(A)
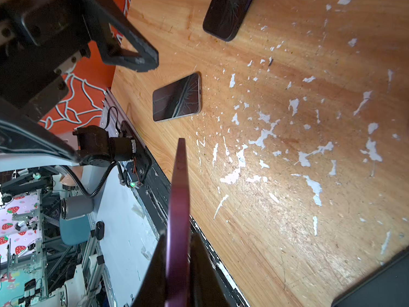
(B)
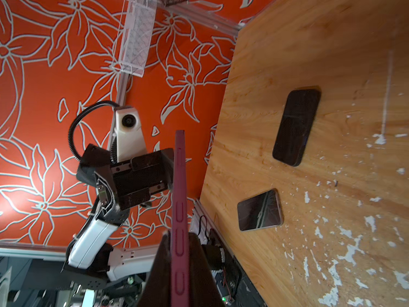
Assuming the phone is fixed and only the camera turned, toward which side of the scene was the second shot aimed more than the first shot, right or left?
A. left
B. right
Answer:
A.
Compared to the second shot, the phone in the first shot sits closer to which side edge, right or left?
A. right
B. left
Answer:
B.
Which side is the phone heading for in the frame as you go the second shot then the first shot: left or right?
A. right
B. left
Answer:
B.
